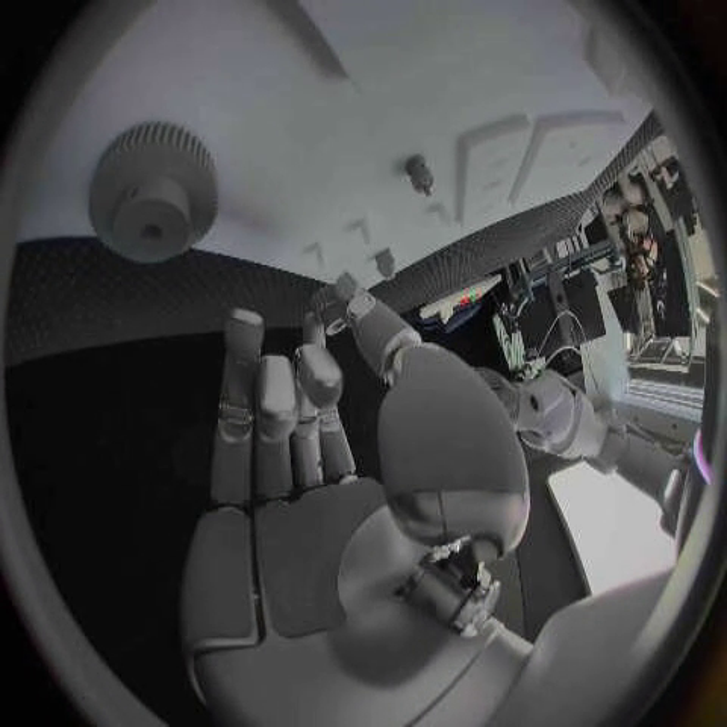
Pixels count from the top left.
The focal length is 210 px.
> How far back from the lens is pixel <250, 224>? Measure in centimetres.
approx. 10.5 centimetres
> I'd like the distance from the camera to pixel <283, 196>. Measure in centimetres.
approx. 9.7 centimetres
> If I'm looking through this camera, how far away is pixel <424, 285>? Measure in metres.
approx. 0.427 metres
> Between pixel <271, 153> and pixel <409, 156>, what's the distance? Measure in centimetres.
approx. 7.9 centimetres
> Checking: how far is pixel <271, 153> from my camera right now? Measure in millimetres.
approx. 70 millimetres
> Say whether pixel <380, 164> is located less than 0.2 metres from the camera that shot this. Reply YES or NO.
YES
